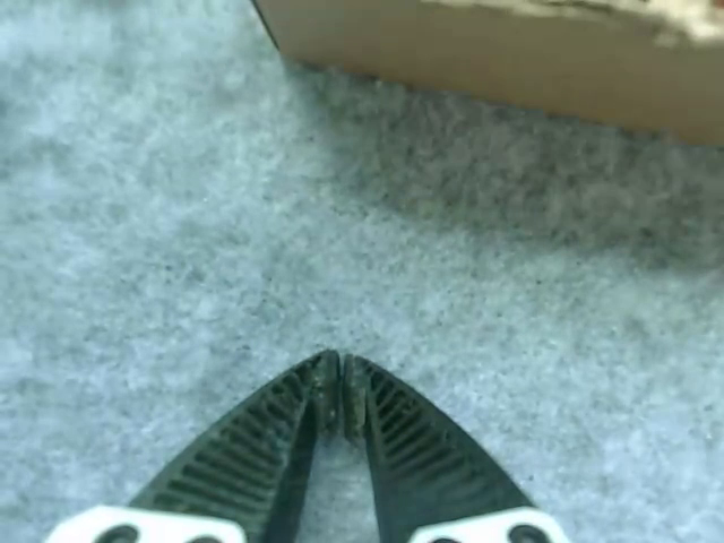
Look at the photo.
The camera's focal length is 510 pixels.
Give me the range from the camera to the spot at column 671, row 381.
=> 11.9 cm
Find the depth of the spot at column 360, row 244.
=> 11.9 cm
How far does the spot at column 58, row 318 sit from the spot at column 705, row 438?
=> 15.4 cm
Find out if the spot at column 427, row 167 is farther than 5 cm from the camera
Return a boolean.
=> true
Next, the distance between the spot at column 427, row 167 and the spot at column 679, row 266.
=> 6.3 cm
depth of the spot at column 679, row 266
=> 11.8 cm
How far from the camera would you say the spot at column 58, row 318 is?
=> 12.0 cm
